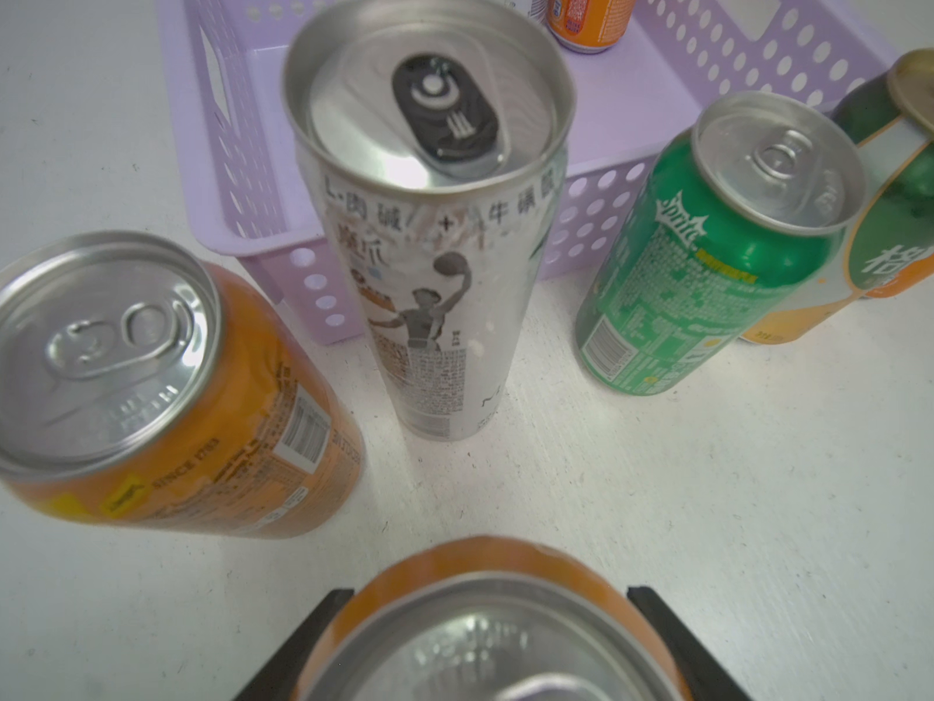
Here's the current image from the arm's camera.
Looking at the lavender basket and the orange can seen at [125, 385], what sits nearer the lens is the orange can.
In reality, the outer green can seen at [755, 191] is 0.058 m wide.
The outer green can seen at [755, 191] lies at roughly 0.119 m from the camera.
